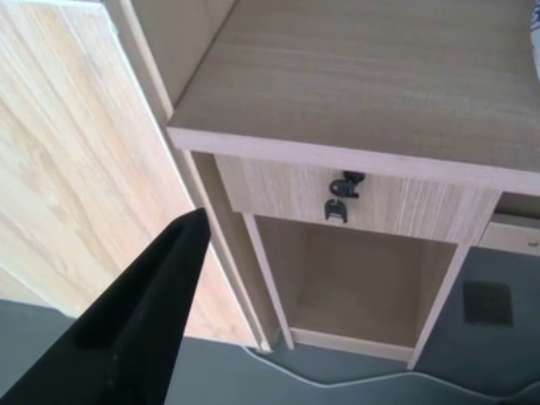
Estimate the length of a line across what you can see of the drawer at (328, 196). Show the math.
Actual size ≈ 25.9 cm
Opposite edges: (224, 183), (479, 216)
Size in pixels = √((479 - 224)² + (216 - 183)²) = 257 px
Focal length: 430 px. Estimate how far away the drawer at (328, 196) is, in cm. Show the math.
Depth = focal length · actual size / size in pixels = 430 · 25.9 / 257 = 43.3 cm
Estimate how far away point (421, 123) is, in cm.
37.5
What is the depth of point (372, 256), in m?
0.91
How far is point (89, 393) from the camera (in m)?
0.07
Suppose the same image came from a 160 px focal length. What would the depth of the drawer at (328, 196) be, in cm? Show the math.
Depth = focal length · actual size / size in pixels = 160 · 25.9 / 257 = 16.1 cm
